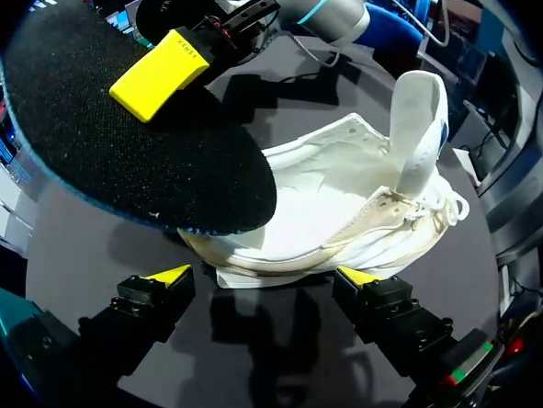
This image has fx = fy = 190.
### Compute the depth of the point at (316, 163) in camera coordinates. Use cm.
14.3 centimetres

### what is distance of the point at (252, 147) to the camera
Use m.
0.111 metres

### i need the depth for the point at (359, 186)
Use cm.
15.8 centimetres

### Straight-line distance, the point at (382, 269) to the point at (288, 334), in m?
0.106 metres

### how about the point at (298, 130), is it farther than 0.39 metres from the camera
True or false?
False

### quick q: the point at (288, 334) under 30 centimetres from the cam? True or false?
True

